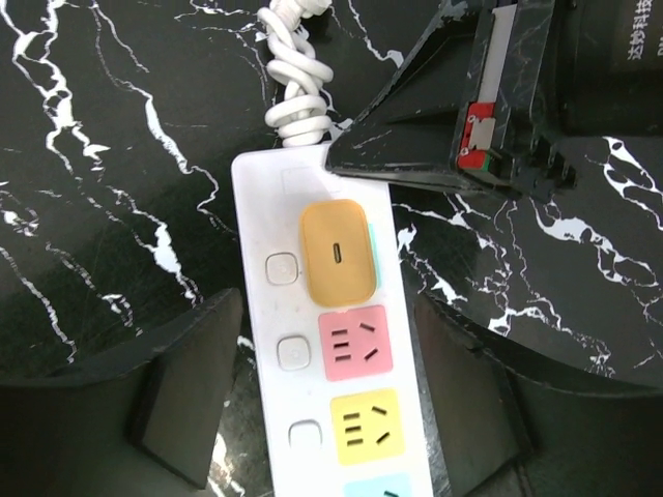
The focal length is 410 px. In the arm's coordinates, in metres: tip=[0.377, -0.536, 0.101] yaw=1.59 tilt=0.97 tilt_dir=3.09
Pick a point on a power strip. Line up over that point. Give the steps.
Power strip: pixel (329, 323)
Spot straight below the gripper: (318, 302)
Gap right in the picture ≈ 0.007 m
Gap up in the picture ≈ -0.010 m
Picture right, in the arm's axes = (cos(yaw), sin(yaw)) = (cos(1.59), sin(1.59)) = (-0.019, 1.000)
Picture up, in the arm's axes = (-sin(yaw), cos(yaw)) = (-1.000, -0.019)
Move = gap right · picture right + gap up · picture up = 0.007 · (-0.019, 1.000) + (-0.010) · (-1.000, -0.019) = (0.010, 0.007) m
Goal = tip + move = (0.377, -0.536) + (0.010, 0.007) = (0.387, -0.529) m
Length of the move = √(0.010² + 0.007²) = 0.012 m
Lined up already (within 0.02 m)? 0.012 < 0.02, so yes
